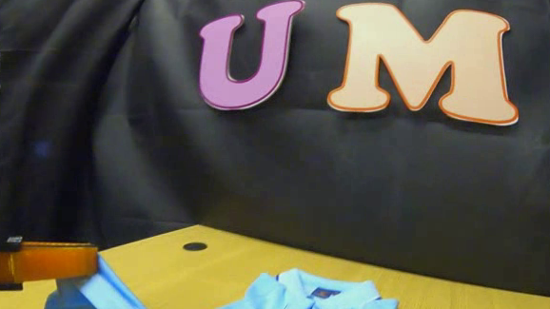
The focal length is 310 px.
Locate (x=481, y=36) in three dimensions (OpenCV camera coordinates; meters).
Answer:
(0.380, -0.313, 0.478)

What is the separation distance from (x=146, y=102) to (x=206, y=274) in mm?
594

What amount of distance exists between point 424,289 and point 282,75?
554 mm

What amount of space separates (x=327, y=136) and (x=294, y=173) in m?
0.110

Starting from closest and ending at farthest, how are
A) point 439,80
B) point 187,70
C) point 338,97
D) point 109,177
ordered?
point 439,80
point 338,97
point 187,70
point 109,177

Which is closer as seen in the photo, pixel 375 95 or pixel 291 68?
pixel 375 95

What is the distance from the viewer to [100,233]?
2.893ft

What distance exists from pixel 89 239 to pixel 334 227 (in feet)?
2.618

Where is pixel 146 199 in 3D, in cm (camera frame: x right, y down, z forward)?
(-36.7, 11.7, 80.1)

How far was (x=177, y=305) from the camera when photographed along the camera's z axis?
0.356m

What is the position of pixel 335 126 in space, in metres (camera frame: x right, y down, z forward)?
(0.114, -0.063, 0.589)

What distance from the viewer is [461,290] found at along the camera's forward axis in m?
0.403

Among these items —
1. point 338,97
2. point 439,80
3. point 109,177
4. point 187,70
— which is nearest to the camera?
point 439,80

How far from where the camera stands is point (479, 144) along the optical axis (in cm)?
45.7

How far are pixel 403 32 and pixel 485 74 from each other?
0.618ft

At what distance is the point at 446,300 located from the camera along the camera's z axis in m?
0.367

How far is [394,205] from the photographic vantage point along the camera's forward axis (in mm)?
523

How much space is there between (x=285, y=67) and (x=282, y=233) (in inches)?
16.20

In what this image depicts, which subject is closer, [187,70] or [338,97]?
[338,97]

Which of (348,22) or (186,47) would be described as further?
(186,47)

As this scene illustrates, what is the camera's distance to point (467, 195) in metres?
0.458

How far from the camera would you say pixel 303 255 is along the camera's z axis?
594 mm

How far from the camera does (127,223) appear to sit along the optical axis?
0.838 metres
